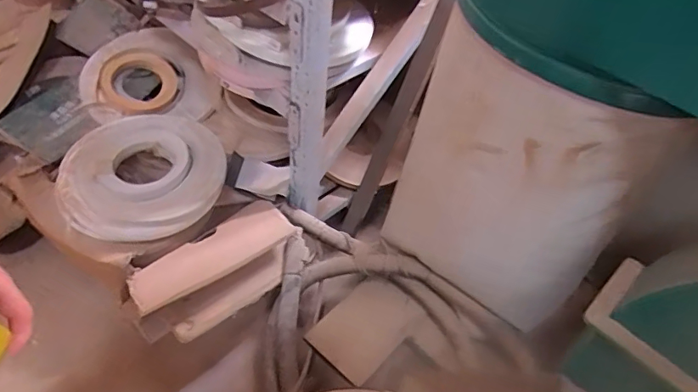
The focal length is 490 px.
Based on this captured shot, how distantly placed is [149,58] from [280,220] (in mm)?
593

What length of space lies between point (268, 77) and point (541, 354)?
1.00 metres

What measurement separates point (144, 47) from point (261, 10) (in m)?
0.55

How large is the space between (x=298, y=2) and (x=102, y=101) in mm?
650

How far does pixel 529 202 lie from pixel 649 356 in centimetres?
28.6

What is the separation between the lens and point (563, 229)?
2.748ft

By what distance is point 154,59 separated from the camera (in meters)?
1.31

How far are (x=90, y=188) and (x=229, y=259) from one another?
0.33 meters

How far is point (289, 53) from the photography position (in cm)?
96.6

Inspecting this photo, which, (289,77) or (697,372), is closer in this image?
(697,372)

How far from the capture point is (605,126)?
65.8 centimetres

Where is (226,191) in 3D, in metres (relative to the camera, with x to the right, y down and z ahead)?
(-0.300, -0.011, 1.189)

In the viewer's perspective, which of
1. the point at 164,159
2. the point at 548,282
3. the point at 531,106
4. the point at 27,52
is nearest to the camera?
the point at 531,106

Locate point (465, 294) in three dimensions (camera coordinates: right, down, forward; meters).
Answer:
(0.254, 0.214, 1.073)

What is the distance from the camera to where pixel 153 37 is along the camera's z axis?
4.413ft

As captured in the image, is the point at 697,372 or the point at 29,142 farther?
the point at 29,142

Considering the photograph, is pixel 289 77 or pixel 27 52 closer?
pixel 289 77

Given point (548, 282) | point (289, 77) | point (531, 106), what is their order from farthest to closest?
point (289, 77) > point (548, 282) > point (531, 106)

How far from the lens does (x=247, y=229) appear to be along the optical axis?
3.666ft

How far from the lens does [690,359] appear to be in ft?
2.31

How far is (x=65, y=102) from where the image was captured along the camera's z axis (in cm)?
125.2

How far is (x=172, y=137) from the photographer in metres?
1.11

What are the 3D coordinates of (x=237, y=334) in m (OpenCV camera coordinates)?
(-0.282, 0.351, 1.226)
